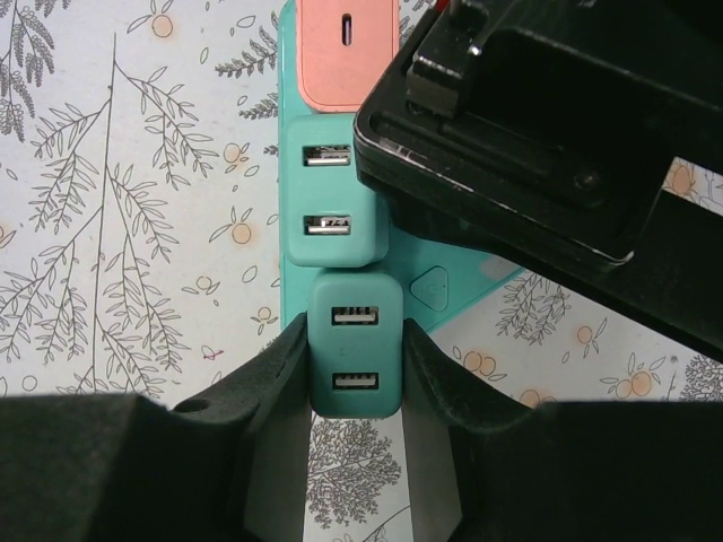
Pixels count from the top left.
The span of the plug along its longest direction is 4.0 centimeters.
The width across the plug works out to 2.5 centimeters.
From the salmon button at (346, 41) to the strip at (434, 288) it is 8.6 centimeters.
